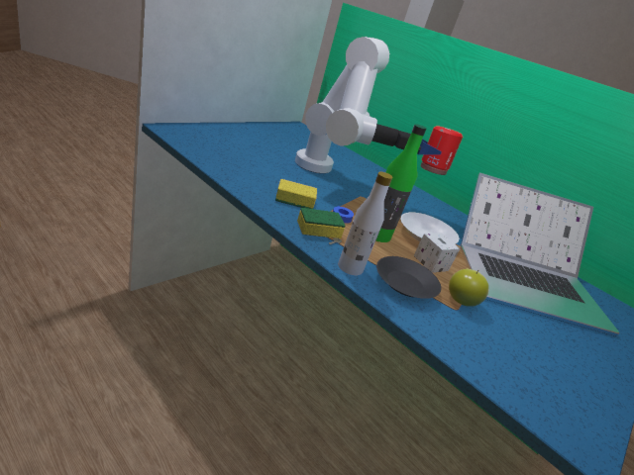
(1) The laptop at pixel (531, 251) further away than the box at pixel (436, 252)?
Solution: yep
(2) For the bowl at pixel (426, 226) and the plate at pixel (408, 277), which is farther from the camera?
Solution: I'd go with the bowl.
(3) Determine whether the point at (347, 142) is positioned at a distance of less than 70 cm from the camera.
Solution: nope
(4) Is the point at (272, 274) more remote from the camera than the point at (497, 455)?
Solution: yep
